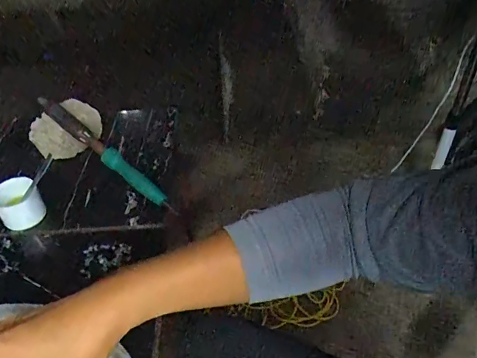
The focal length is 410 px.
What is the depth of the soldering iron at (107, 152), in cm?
67.4
